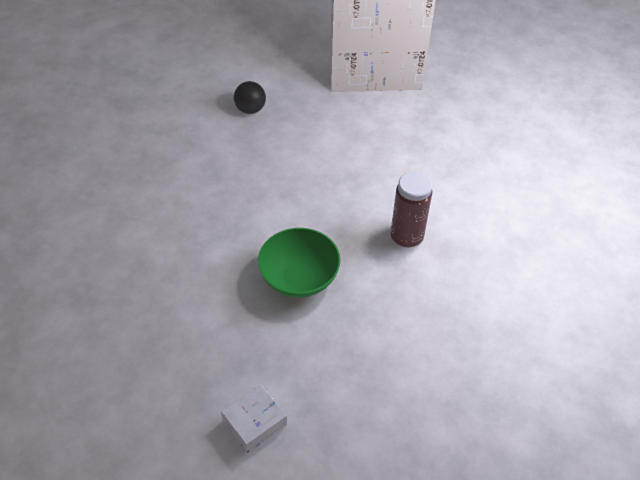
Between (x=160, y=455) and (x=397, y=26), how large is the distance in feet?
3.017

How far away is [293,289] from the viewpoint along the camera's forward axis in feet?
4.195

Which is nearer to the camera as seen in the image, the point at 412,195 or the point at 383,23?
the point at 412,195

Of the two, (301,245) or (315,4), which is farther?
(315,4)

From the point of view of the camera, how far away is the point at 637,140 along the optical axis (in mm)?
1523

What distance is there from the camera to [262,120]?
154.9 cm

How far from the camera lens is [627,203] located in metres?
1.416

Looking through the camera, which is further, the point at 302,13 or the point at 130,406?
the point at 302,13

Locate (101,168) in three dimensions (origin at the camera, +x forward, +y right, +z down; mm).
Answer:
(1459, -425, -139)

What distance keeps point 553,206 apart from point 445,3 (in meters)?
0.667

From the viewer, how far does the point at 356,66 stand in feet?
5.107

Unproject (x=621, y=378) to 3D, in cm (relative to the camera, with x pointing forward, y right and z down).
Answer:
(118.4, 47.6, 21.9)

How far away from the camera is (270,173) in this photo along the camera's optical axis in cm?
145.5

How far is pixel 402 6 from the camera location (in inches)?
57.07

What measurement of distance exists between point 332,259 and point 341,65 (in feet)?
1.560

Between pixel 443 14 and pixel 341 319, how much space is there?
0.899 m

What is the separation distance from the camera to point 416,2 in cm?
144.4
